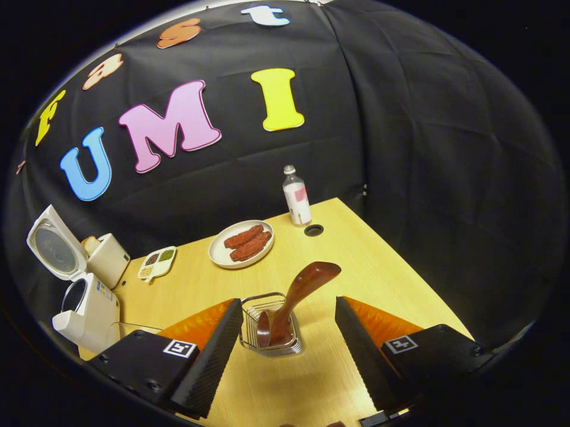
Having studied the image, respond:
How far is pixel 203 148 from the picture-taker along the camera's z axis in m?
0.614

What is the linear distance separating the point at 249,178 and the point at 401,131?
63.4 centimetres

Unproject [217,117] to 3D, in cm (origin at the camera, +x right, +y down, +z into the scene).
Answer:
(-24.4, -39.6, 57.8)

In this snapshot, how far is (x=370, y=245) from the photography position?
1.395 feet

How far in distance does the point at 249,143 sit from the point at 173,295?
628 millimetres

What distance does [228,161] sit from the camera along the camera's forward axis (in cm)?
66.2

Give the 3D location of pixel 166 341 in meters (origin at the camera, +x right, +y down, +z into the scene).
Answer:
(-0.061, 0.073, 0.060)

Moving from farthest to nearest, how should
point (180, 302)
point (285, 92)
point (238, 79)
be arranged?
1. point (285, 92)
2. point (238, 79)
3. point (180, 302)

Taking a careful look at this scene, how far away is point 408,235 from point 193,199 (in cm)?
92.6

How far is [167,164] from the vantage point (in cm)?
59.4

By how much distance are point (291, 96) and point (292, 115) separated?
9.6cm

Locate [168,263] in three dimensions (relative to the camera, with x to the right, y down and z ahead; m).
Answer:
(-0.402, 0.192, 0.544)

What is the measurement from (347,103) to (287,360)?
3.246 feet

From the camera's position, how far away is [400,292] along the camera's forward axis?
0.926ft

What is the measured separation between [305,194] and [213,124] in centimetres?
44.5

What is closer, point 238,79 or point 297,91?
point 238,79

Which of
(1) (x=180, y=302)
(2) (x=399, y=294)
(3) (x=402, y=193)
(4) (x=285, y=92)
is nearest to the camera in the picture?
(2) (x=399, y=294)

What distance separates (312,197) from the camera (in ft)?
2.724

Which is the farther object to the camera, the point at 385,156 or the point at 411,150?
the point at 385,156

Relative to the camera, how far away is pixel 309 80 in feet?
1.961

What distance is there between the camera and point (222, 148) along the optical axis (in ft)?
2.086

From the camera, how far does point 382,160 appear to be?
72.6cm

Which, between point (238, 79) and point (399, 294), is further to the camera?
point (238, 79)
